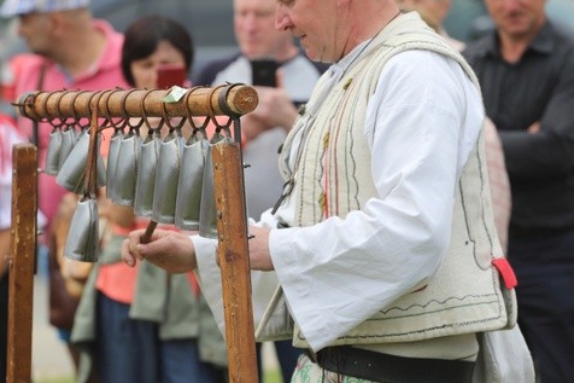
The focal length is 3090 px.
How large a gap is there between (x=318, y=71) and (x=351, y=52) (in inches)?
163

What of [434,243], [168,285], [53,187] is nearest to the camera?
[434,243]

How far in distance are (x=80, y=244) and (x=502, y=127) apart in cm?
376

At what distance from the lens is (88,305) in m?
10.7

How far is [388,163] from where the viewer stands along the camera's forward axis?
660cm

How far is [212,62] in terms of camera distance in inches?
459

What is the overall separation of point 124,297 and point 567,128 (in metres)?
1.62

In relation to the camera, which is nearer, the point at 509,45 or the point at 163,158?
the point at 163,158

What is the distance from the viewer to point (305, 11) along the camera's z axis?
22.8 ft

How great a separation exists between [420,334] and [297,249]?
13.8 inches

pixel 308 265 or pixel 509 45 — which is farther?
pixel 509 45

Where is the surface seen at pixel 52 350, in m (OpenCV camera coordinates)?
(-1.46, 0.99, 19.23)

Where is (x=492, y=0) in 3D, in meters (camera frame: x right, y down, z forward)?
(0.74, -0.69, 11.16)

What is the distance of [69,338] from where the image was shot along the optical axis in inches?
451

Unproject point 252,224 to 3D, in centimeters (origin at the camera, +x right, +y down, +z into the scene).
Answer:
(-8, 8, 726)

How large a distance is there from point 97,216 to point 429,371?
970 mm

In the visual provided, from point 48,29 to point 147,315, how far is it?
8.91 feet

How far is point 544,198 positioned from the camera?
10.9m

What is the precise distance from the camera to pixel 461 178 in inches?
272

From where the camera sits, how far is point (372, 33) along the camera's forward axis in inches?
279

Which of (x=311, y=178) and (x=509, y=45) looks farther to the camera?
(x=509, y=45)

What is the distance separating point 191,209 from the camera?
6.77 meters

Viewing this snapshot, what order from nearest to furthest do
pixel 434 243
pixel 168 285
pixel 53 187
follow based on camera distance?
1. pixel 434 243
2. pixel 168 285
3. pixel 53 187
